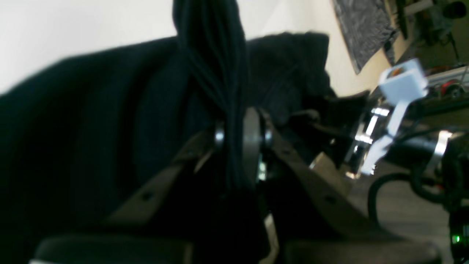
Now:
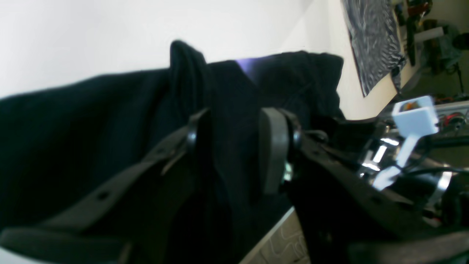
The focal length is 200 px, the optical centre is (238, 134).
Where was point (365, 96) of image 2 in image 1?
[357, 73]
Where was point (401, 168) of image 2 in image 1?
[393, 137]
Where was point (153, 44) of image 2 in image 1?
[130, 33]
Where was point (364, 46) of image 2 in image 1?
[352, 22]
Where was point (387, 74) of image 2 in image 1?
[380, 49]
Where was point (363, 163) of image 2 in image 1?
[356, 136]
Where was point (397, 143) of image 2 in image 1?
[387, 113]
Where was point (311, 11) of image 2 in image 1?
out of view
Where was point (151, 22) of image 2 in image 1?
[126, 10]
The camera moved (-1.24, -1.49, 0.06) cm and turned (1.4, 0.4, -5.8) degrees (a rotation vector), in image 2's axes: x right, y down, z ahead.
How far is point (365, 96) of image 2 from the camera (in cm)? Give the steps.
Match in image 1: (357, 73)
Lens distortion: small
Without the rotation = (357, 73) rotated by (-1.4, -0.4, 5.8) degrees = (360, 91)
Parallax in x = 360 − 365 = -5 px, too small to triangulate
Depth by eye ≈ 50.3 cm
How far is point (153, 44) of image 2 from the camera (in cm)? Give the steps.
Match in image 1: (130, 33)
Lens distortion: small
Without the rotation = (130, 33) rotated by (-1.4, -0.4, 5.8) degrees = (140, 28)
Parallax in y = 28 − 44 = -16 px
Pixels from centre = 28 − 134 = -106 px
Depth = (focal length × move down − pixels from centre × move ahead) / parallax = (200 × (-1.49) − (-106) × 0.06) / (-16) = (-298 − (-6.36)) / (-16) = -291.64 / (-16) = 18.2 cm
